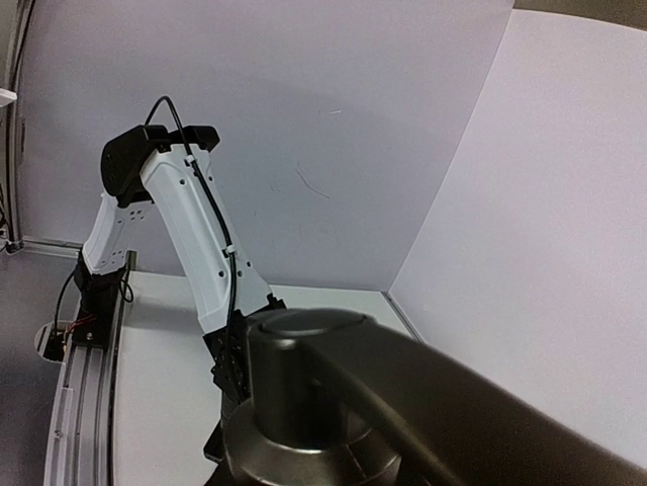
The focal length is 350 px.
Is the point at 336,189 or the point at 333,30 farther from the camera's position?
the point at 336,189

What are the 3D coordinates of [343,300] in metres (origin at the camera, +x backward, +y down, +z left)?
(-0.936, 0.152, -0.074)

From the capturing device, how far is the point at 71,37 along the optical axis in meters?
0.469

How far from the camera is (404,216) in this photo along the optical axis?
957mm

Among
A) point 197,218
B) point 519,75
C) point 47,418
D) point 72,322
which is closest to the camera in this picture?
point 197,218

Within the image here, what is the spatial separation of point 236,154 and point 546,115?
0.703 metres

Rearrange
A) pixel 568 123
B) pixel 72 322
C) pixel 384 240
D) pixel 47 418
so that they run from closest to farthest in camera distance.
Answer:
1. pixel 47 418
2. pixel 72 322
3. pixel 568 123
4. pixel 384 240

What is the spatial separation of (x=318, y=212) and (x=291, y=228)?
78 millimetres

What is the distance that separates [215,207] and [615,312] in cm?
68.0

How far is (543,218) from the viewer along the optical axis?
0.639 metres

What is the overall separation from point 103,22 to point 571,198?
0.983 metres

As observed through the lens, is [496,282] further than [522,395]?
Yes

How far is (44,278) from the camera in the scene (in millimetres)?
582

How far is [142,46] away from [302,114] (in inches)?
14.44

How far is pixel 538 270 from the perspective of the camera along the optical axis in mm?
638

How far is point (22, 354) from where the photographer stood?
420mm

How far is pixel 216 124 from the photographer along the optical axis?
667 millimetres

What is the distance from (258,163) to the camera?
743mm

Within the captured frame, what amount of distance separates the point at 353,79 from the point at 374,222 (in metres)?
0.384

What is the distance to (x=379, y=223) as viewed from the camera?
0.938 metres

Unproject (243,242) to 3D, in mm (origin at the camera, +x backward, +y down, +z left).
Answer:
(-828, -4, 175)

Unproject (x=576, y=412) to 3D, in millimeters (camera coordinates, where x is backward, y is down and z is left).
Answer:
(-491, 328, -508)
